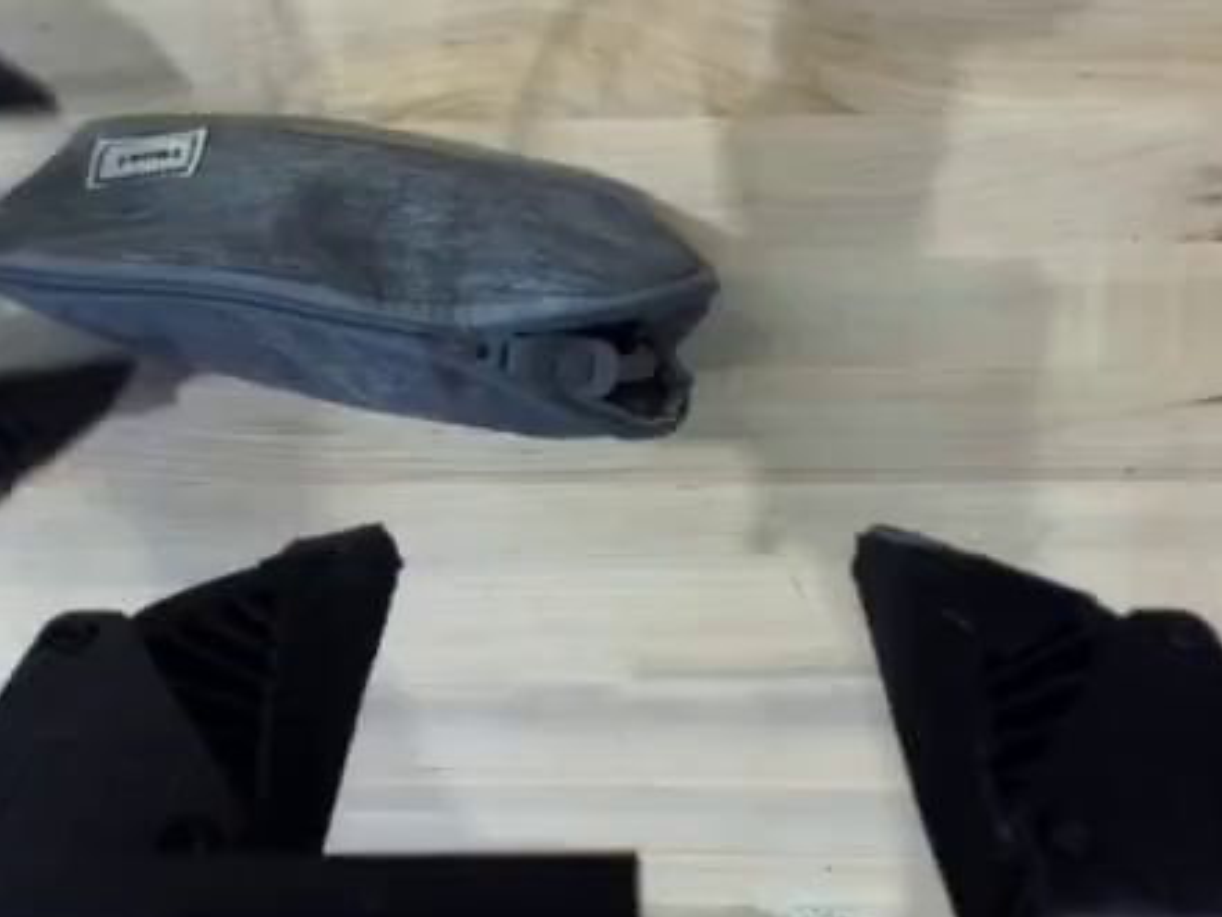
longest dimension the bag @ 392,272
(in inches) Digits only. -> 8.7
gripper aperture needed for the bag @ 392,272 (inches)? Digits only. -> 3.5
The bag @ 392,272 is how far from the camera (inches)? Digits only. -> 11.8
